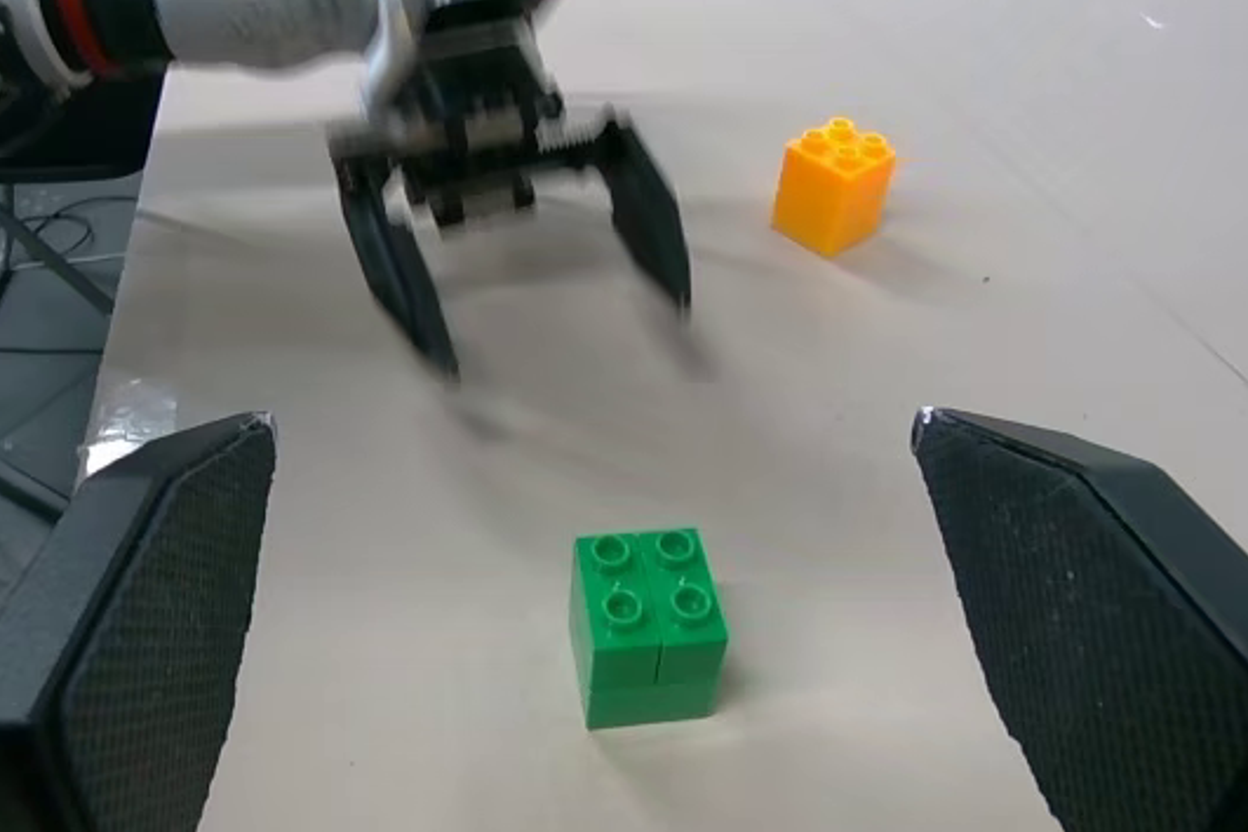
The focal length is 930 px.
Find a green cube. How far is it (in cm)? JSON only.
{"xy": [652, 626], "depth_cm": 21.2}
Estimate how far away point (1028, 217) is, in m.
0.38
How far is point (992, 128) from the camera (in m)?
0.44
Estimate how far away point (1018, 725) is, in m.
0.08
